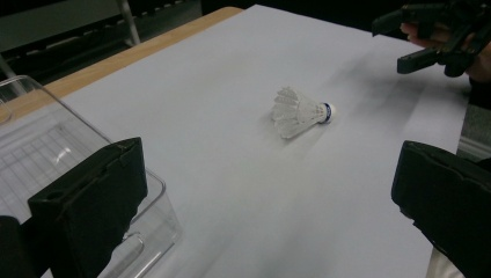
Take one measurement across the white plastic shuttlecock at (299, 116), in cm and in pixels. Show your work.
Physical size ≈ 5.1 cm
Endpoints: (291, 137), (307, 99)
Apparent size = √((307 - 291)² + (137 - 99)²) = 41 px
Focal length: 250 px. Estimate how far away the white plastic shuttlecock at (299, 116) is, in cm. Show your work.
Distance = focal length × physical size / apparent size = 250 × 5.1 / 41 = 31.1 cm
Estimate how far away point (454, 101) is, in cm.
37.9
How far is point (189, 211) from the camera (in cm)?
25.3
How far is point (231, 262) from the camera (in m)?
0.219
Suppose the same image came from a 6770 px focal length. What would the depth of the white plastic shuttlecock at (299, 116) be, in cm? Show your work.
Distance = focal length × physical size / apparent size = 6770 × 5.1 / 41 = 842.1 cm
